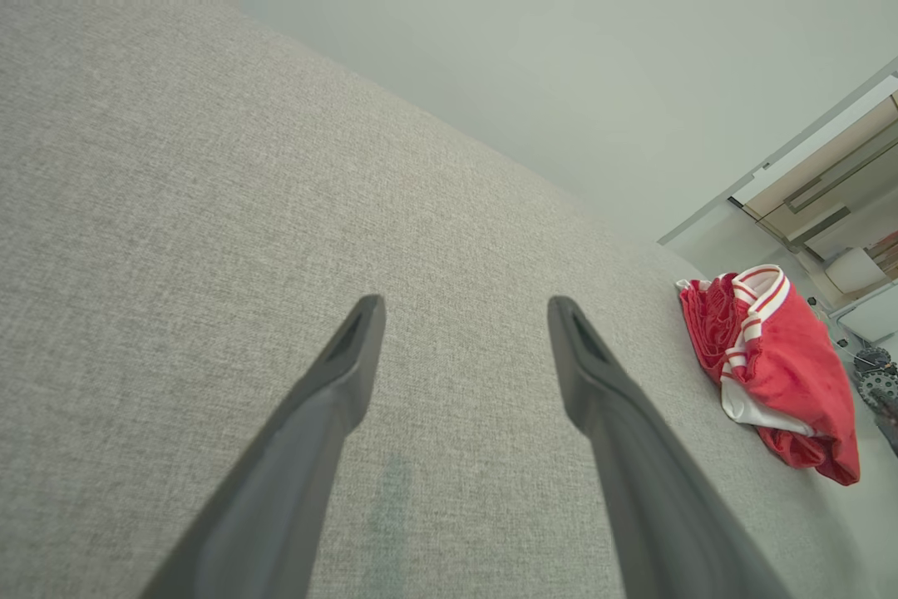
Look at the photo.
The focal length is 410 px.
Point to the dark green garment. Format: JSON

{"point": null}

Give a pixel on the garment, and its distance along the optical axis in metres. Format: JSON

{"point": [786, 375], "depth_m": 0.316}

